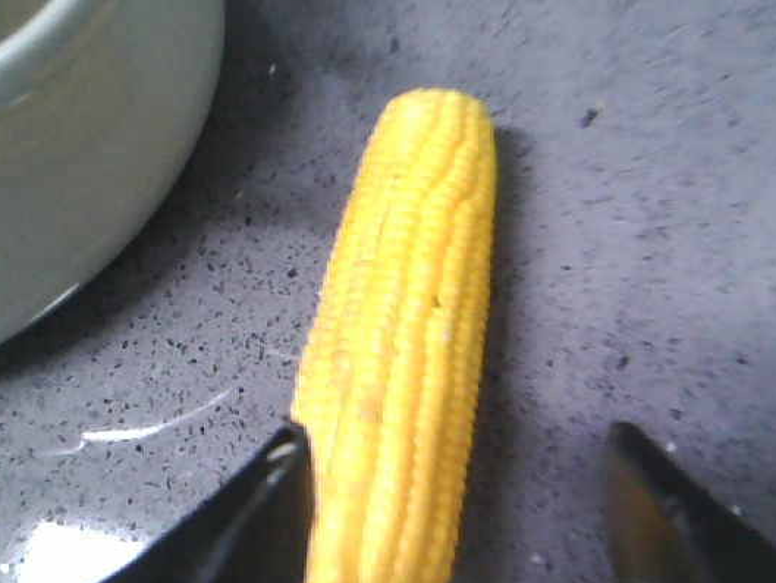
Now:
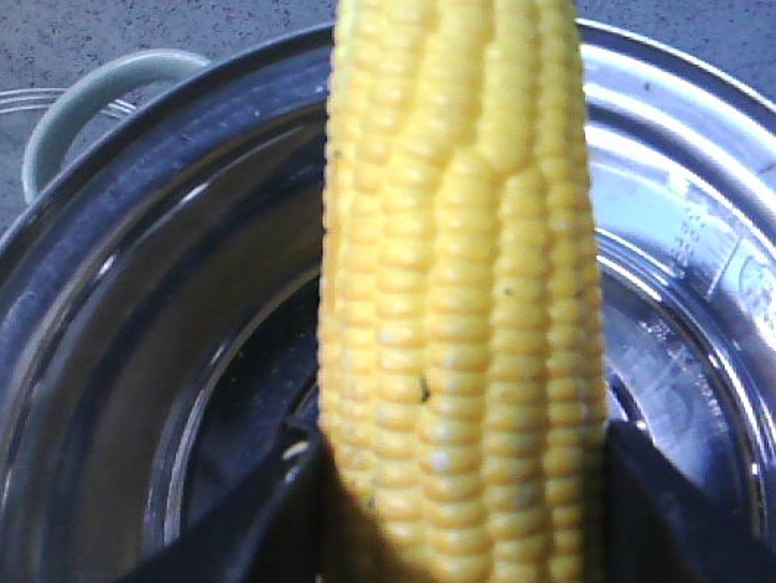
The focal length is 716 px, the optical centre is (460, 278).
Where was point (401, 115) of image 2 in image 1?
moved
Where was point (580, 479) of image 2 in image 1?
moved
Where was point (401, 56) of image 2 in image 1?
moved
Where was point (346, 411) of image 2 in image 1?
moved
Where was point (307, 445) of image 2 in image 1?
on the gripper
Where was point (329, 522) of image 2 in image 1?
on the gripper
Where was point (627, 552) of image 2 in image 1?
on the gripper
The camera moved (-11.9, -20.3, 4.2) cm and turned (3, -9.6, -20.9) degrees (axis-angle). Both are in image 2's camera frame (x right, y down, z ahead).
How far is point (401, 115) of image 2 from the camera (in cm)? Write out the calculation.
In image 1: it moved, so can't triangulate
Depth by eye ≈ 10.0 cm
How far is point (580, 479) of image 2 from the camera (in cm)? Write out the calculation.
In image 1: it moved, so can't triangulate
Depth by eye ≈ 10.1 cm
